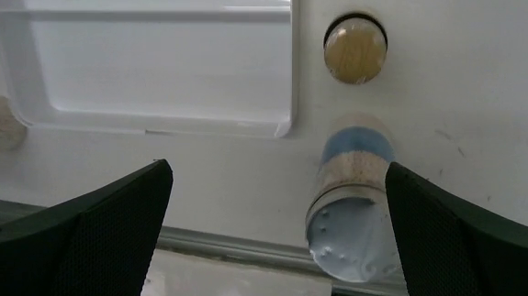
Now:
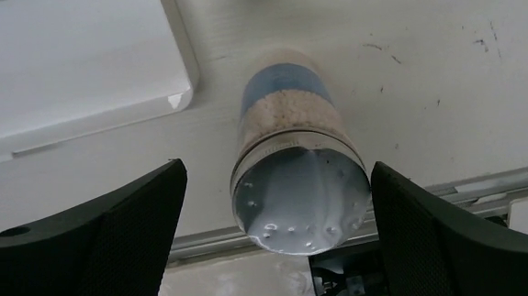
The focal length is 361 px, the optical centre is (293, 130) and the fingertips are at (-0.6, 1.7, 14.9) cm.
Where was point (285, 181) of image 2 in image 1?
[350, 219]
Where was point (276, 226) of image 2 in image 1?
[332, 250]
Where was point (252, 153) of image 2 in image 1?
[335, 190]
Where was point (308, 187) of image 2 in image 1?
[364, 229]
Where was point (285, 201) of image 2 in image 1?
[345, 233]
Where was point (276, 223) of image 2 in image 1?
[333, 248]
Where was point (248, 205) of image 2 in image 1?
[319, 228]
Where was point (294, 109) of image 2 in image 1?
[369, 169]
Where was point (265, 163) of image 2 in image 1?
[342, 202]
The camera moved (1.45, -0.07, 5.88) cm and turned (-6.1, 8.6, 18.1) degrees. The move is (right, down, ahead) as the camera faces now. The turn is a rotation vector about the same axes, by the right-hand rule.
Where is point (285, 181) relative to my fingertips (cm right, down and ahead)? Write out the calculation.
Same point in image 1: (350, 219)
Lens distortion: small
Without the rotation = (350, 219) rotated by (6.1, -8.6, -18.1) degrees = (314, 166)
Disparity in x = 314 - 285 = 29 px
Pixels from centre = 314 - 293 = 21 px
Depth = (focal length × move right - pixels from centre × move ahead) / disparity = (361 × 1.45 - 21 × 5.88) / 29 = (523.45 - 123.48) / 29 = 399.97 / 29 = 13.8 cm
Right of the camera = (x - centre x) × depth / focal length = (285 - 293) × 13.8 / 361 = -0.3 cm
Down from the camera = (y - centre y) × depth / focal length = (181 - 130) × 13.8 / 361 = 1.9 cm
Offset = (right, down, depth) - fingertips = (-0.3, 1.9, 13.8) - (-0.6, 1.7, 14.9) = (0.3, 0.2, -1.1) cm
Between the fingers? yes
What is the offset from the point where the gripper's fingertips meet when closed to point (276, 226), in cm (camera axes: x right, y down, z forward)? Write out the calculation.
Same point in image 1: (332, 250)
Lens distortion: small
Without the rotation = (332, 250) rotated by (6.1, -8.6, -18.1) degrees = (306, 199)
Disparity in x = 306 - 276 = 30 px
Pixels from centre = 306 - 293 = 13 px
Depth = (focal length × move right - pixels from centre × move ahead) / disparity = (361 × 1.45 - 13 × 5.88) / 30 = (523.45 - 76.44) / 30 = 447.01 / 30 = 14.9 cm
Right of the camera = (x - centre x) × depth / focal length = (276 - 293) × 14.9 / 361 = -0.7 cm
Down from the camera = (y - centre y) × depth / focal length = (226 - 130) × 14.9 / 361 = 4.0 cm
Offset = (right, down, depth) - fingertips = (-0.7, 4.0, 14.9) - (-0.6, 1.7, 14.9) = (-0.1, 2.3, 0.0) cm
Between the fingers? maybe
